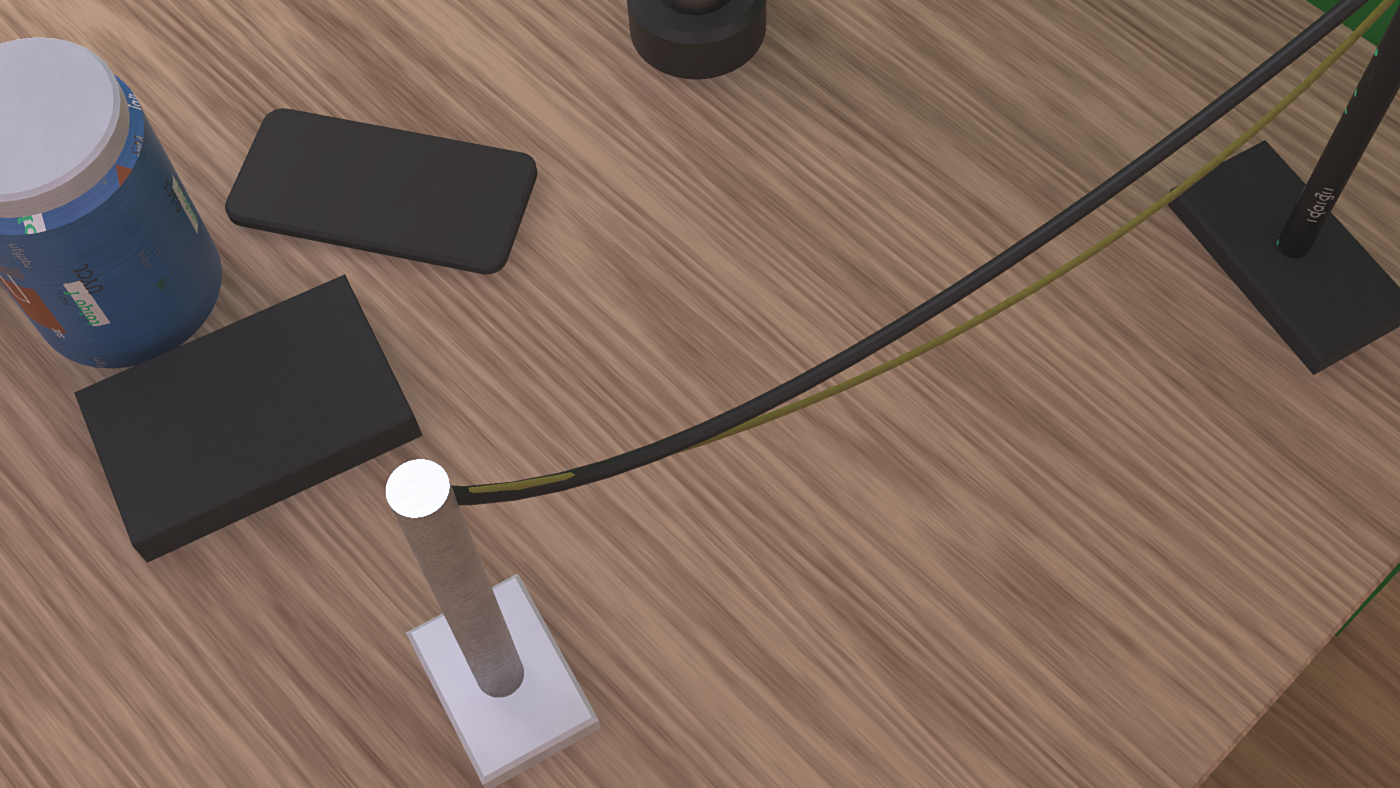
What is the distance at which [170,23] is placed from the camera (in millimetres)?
848

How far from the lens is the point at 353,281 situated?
0.771 m

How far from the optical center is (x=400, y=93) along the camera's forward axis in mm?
823

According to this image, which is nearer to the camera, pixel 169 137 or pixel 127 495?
pixel 127 495

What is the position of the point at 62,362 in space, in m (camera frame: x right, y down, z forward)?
(-0.296, -0.015, 0.756)

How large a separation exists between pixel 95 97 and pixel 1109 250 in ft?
1.486

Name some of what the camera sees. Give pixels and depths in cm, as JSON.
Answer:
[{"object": "box", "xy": [245, 417], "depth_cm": 71.6}]

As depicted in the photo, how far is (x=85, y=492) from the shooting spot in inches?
28.51

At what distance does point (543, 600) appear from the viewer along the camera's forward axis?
0.694 m

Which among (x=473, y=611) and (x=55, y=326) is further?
(x=55, y=326)

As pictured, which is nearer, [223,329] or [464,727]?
[464,727]

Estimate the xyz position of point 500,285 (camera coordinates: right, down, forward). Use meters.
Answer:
(-0.094, -0.051, 0.768)

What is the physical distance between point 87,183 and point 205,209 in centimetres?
14.7

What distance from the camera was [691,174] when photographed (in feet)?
2.606

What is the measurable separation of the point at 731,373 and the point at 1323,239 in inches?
10.99

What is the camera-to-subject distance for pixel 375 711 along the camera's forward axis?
67.4 centimetres

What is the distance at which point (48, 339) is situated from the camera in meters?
0.740

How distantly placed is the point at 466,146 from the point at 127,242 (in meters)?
0.180
